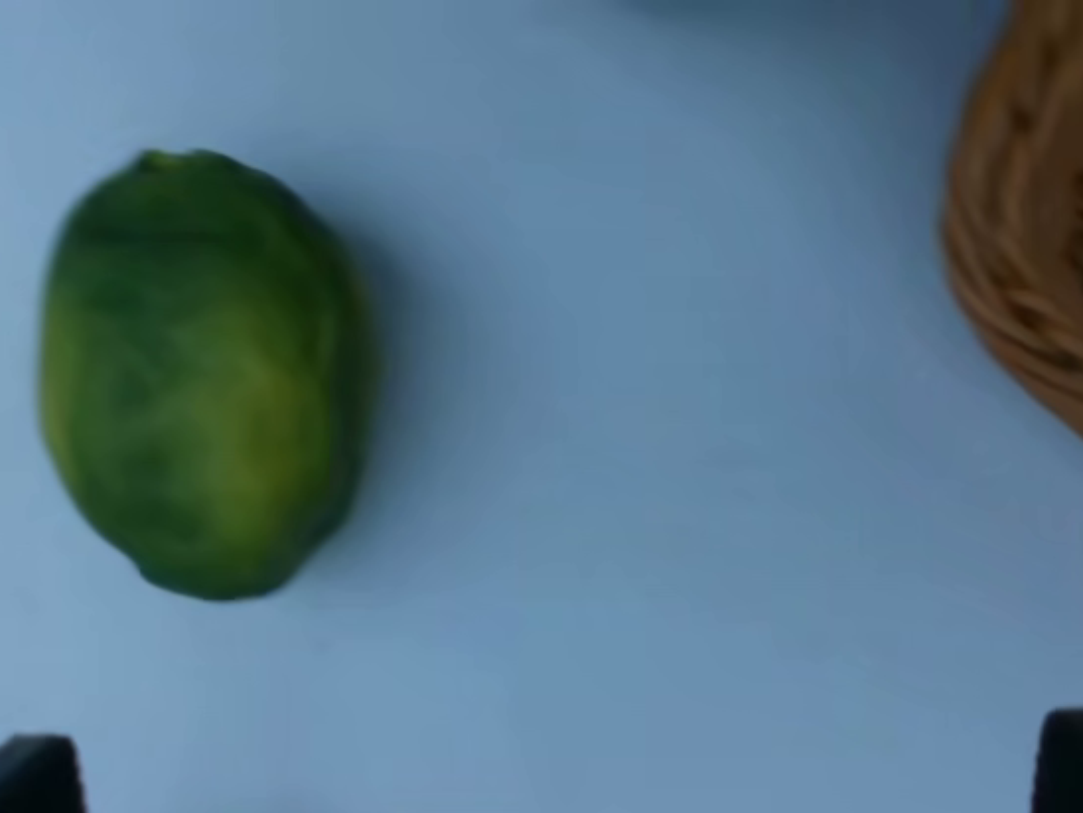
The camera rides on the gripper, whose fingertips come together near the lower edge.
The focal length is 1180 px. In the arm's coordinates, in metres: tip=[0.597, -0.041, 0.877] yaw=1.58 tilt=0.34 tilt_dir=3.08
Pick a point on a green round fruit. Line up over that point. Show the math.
Green round fruit: pixel (210, 360)
Spot straight below the gripper: (518, 579)
Error right in the image: about -0.057 m
Error up in the image: about 0.048 m
Image right, in the arm's axes = (cos(yaw), sin(yaw)) = (cos(1.58), sin(1.58)) = (-0.009, 1.000)
Image up, in the arm's axes = (-sin(yaw), cos(yaw)) = (-1.000, -0.009)
Move = error right * image right + error up * image up = -0.057 * (-0.009, 1.000) + 0.048 * (-1.000, -0.009) = (-0.047, -0.057) m
Target = tip + move = (0.597, -0.041) + (-0.047, -0.057) = (0.550, -0.098) m
Length of the move = sqrt((-0.047)^2 + (-0.057)^2) = 0.074 m
Lined up already (within 0.02 m)? 0.074 >= 0.02, so no
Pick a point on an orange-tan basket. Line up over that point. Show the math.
Orange-tan basket: pixel (1046, 212)
Spot straight below the gripper: (518, 579)
Error right in the image: about 0.097 m
Error up in the image: about 0.074 m
Image right, in the arm's axes = (cos(yaw), sin(yaw)) = (cos(1.58), sin(1.58)) = (-0.009, 1.000)
Image up, in the arm's axes = (-sin(yaw), cos(yaw)) = (-1.000, -0.009)
Move = error right * image right + error up * image up = 0.097 * (-0.009, 1.000) + 0.074 * (-1.000, -0.009) = (-0.075, 0.096) m
Target = tip + move = (0.597, -0.041) + (-0.075, 0.096) = (0.522, 0.055) m
Length of the move = sqrt((-0.075)^2 + 0.096^2) = 0.122 m
Lined up already (within 0.02 m)? 0.122 >= 0.02, so no
